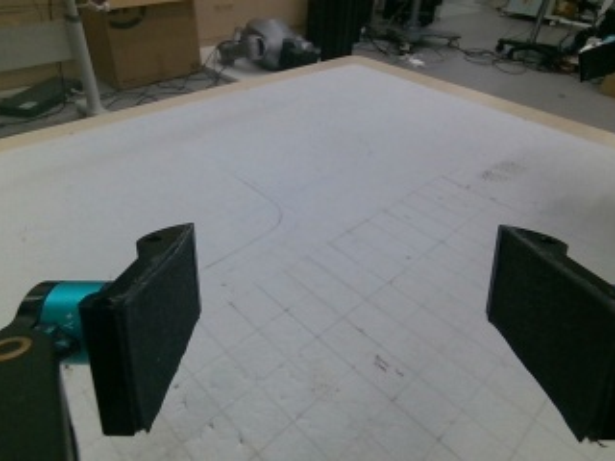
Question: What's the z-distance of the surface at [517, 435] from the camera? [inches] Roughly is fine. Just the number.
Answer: 7

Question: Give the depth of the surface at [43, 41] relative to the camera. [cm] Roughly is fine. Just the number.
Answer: 161

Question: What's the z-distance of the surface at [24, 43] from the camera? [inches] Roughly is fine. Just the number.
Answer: 62

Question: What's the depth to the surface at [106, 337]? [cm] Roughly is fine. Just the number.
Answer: 7

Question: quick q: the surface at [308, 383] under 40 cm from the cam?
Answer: Yes.

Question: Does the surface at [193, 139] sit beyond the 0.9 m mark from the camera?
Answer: No.

